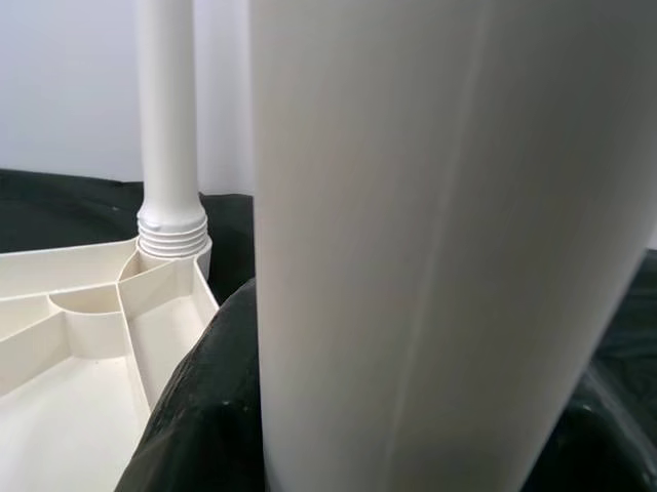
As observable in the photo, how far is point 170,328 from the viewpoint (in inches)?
13.83

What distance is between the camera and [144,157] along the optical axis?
354 millimetres

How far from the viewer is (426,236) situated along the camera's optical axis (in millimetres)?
46

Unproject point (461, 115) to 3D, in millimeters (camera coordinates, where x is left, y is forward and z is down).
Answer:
(-13, 41, -13)

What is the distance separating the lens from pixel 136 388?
276 millimetres

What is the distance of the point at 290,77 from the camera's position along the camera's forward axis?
4.6 cm

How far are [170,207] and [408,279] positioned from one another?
355 millimetres

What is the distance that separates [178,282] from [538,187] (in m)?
0.378

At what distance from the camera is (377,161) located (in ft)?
0.146

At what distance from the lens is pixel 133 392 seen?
0.913ft

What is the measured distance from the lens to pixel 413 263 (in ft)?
0.157

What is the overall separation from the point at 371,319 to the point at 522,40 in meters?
0.034

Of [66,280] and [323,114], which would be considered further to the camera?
[66,280]

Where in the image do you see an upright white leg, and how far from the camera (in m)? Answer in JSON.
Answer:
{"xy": [411, 246], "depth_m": 0.047}

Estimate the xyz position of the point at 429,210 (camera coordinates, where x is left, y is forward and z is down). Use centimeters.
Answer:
(-1.1, 4.5, -0.3)

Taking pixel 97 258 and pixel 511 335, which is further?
pixel 97 258

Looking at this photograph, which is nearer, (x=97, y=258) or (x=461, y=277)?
(x=461, y=277)

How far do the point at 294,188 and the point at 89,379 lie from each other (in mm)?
311
